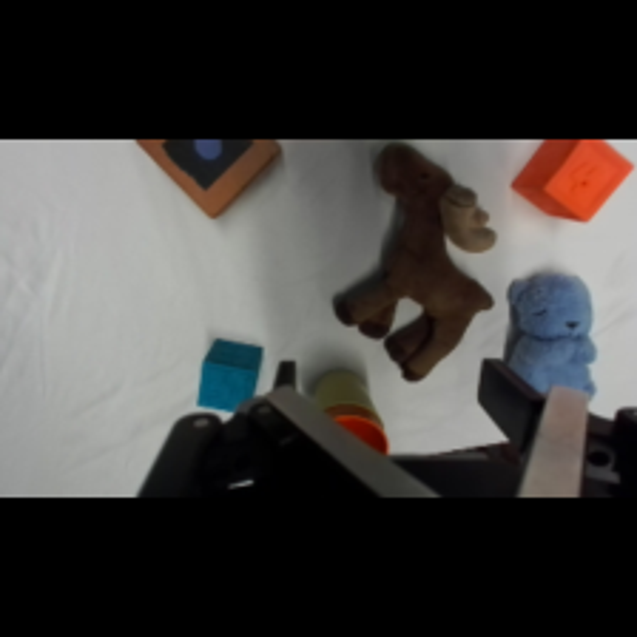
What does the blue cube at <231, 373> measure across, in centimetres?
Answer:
5.2
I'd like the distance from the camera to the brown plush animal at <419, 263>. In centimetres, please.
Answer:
31.2
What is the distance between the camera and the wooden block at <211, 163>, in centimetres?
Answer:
29.2
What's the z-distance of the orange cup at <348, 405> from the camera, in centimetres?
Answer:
33.3
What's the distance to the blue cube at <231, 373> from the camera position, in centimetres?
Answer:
35.5
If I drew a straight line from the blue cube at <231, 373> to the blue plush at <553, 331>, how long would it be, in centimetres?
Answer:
32.2
